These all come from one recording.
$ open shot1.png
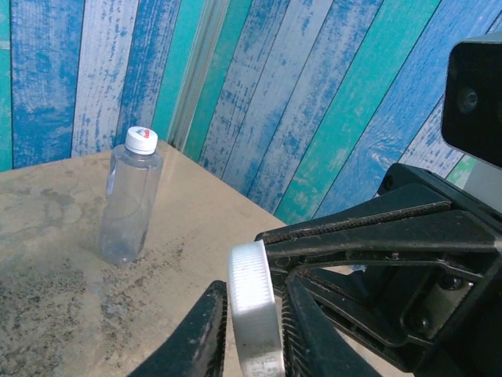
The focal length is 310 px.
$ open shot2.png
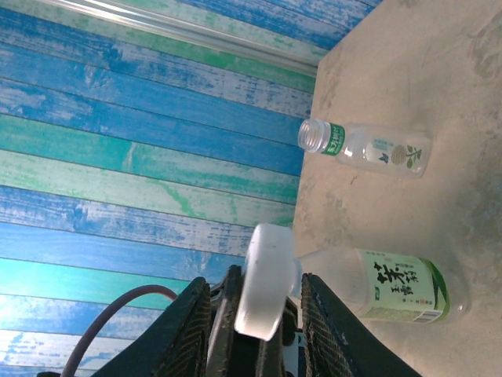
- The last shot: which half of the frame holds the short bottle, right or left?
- Right
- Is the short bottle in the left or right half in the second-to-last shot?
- Left
